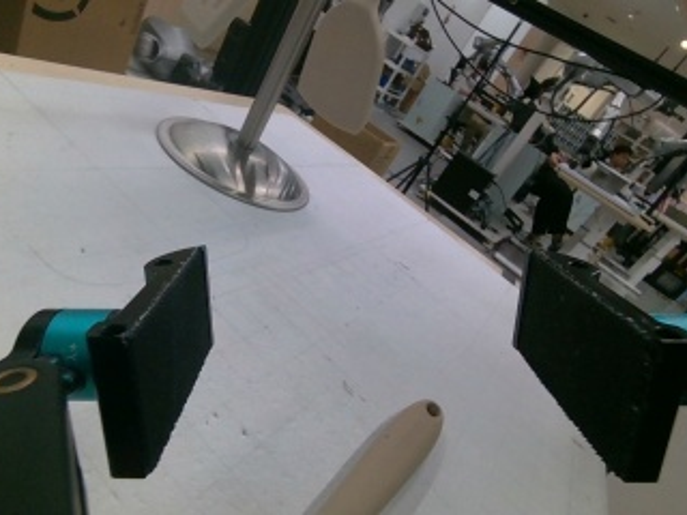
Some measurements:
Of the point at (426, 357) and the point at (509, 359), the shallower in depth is the point at (426, 357).
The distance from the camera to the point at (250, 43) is 168.6 centimeters.
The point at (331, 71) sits 37.4 centimeters from the camera.
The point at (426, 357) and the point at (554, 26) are 94.7 centimeters apart.
